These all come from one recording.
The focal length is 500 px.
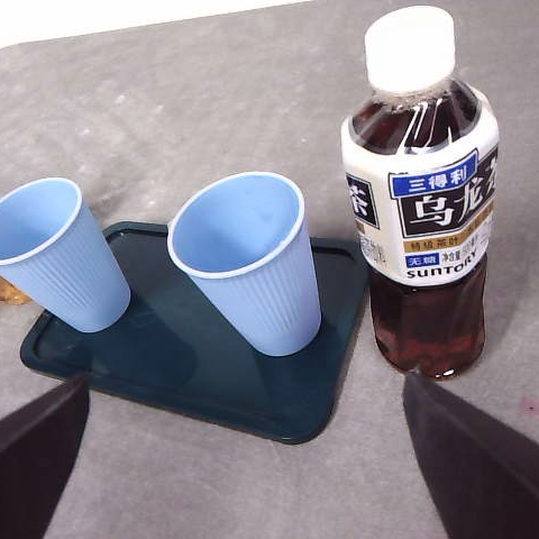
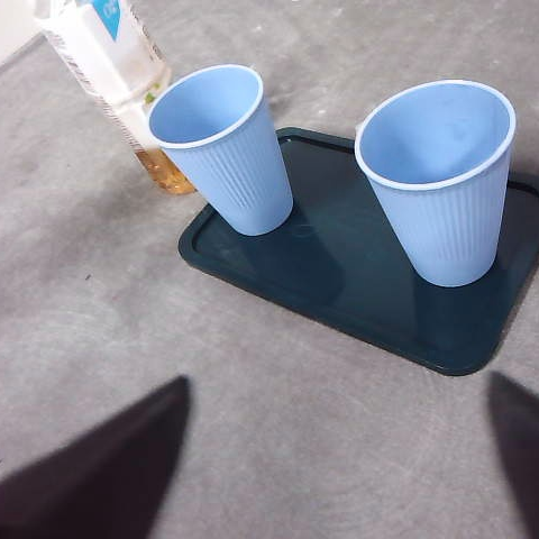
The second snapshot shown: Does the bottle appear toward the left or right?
Left.
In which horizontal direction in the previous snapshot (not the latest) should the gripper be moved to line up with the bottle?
Right.
